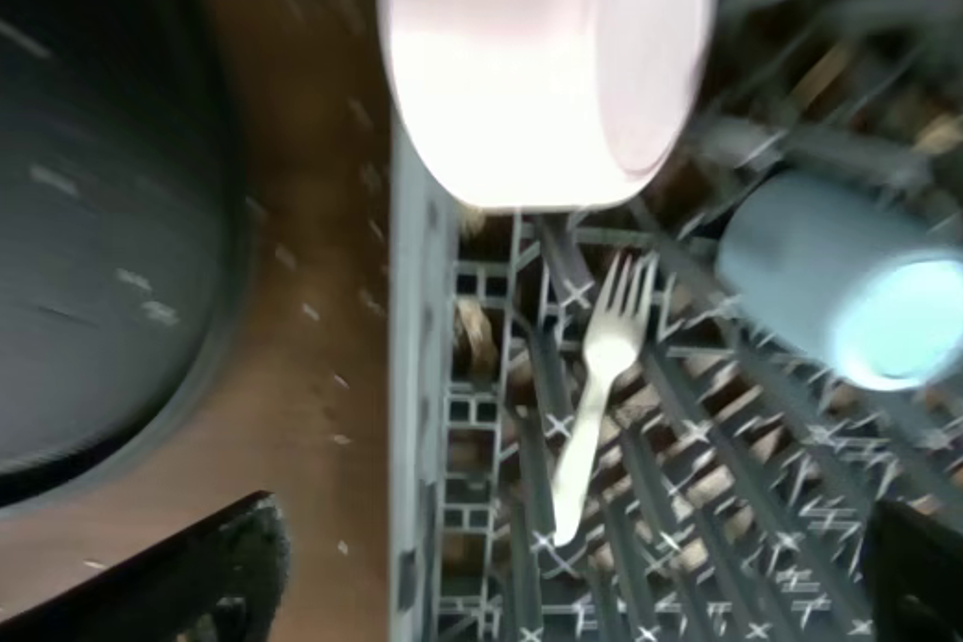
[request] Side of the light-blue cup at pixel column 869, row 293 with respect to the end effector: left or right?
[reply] right
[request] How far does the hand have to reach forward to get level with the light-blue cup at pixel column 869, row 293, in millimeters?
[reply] 111
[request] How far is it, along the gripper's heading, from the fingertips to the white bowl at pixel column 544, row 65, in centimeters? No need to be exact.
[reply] 9
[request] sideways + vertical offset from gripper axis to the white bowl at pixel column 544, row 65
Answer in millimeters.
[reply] left by 6 and up by 64
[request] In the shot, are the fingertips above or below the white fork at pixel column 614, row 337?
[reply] below
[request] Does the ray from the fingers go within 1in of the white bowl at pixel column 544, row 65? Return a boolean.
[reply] false
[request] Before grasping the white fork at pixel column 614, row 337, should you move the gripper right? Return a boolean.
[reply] true
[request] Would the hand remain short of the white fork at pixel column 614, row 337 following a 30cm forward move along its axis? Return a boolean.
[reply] false
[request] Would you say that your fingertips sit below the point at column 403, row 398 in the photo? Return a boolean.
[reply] true
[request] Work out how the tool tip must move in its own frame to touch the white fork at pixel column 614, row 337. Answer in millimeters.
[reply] right by 21, down by 58 and forward by 177
